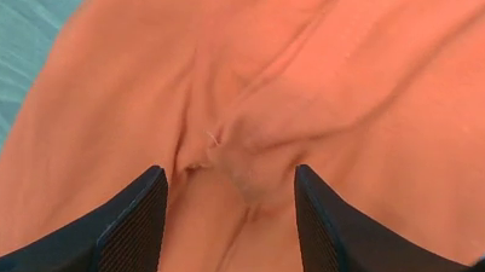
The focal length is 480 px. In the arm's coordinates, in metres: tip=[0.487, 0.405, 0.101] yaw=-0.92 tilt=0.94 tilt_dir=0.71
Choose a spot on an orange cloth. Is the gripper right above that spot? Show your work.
Orange cloth: pixel (368, 1)
Where the gripper would land: (247, 166)
Gap right in the image ≈ 0.055 m
Gap up in the image ≈ 0.072 m
Image right, in the arm's axes = (cos(yaw), sin(yaw)) = (cos(-0.92), sin(-0.92)) = (0.606, -0.796)
Image up, in the arm's axes = (-sin(yaw), cos(yaw)) = (0.796, 0.606)
Move = gap right * image right + gap up * image up = 0.055 * (0.606, -0.796) + 0.072 * (0.796, 0.606) = (0.091, 0.000) m
Goal = tip + move = (0.487, 0.405) + (0.091, 0.000) = (0.578, 0.405) m
Distance to move = sqrt(0.091^2 + 0.000^2) = 0.091 m
Lined up (within 0.02 m)? 0.091 >= 0.02, so no
